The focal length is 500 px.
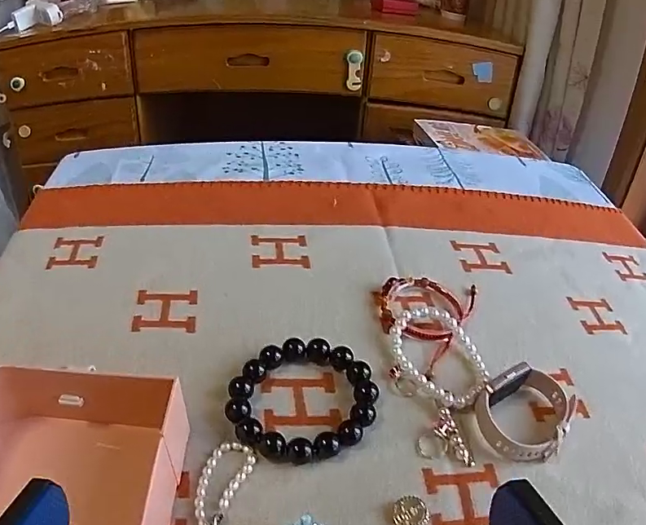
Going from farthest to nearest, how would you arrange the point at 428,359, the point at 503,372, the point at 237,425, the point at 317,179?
the point at 317,179 → the point at 428,359 → the point at 503,372 → the point at 237,425

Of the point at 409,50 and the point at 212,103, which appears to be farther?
the point at 212,103

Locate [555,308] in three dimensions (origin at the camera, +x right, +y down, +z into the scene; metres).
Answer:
(0.193, 0.032, 0.382)

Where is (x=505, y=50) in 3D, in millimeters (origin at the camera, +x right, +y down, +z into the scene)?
(403, -473, 984)

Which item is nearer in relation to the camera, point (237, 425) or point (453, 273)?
point (237, 425)

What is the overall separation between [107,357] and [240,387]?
97 mm

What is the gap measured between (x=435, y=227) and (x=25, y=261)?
1.197 feet

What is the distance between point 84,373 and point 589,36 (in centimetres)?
111.6

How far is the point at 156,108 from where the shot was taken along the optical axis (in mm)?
1077

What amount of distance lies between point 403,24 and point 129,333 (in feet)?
2.970

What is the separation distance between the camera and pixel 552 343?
1.144 ft

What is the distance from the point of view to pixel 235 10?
99.7cm

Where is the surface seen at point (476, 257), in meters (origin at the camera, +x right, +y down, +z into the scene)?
(0.134, -0.007, 0.425)

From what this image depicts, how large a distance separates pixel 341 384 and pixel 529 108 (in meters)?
0.980

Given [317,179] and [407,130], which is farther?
[407,130]

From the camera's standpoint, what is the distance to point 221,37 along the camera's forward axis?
96.1 centimetres

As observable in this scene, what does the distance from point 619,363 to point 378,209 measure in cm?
25.3

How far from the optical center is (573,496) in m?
0.248

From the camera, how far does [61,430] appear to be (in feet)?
0.828

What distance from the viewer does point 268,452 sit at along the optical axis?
253mm

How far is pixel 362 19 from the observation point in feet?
3.179

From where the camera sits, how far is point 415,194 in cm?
49.7

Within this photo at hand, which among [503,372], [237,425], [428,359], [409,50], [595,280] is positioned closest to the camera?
[237,425]
